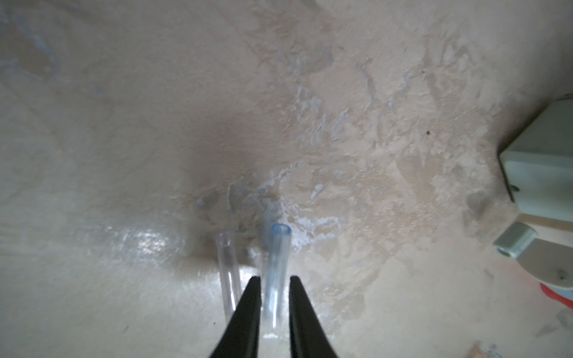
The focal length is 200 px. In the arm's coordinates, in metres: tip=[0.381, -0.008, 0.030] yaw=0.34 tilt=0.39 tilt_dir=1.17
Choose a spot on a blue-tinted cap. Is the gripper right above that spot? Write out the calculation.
Blue-tinted cap: at (277, 257)
Going straight down, the gripper lands at: (271, 271)
Gap right in the image: about 0.004 m
Gap up in the image: about 0.007 m
Image right, in the arm's axes = (cos(yaw), sin(yaw)) = (cos(0.34), sin(0.34)) = (0.943, 0.333)
Image up, in the arm's axes = (-sin(yaw), cos(yaw)) = (-0.333, 0.943)
Move = gap right * image right + gap up * image up = 0.004 * (0.943, 0.333) + 0.007 * (-0.333, 0.943) = (0.001, 0.008) m
Goal = tip + move = (0.381, -0.008) + (0.001, 0.008) = (0.382, 0.000) m
Length of the move = sqrt(0.001^2 + 0.008^2) = 0.008 m
Lined up (within 0.02 m)? 0.008 < 0.02, so yes
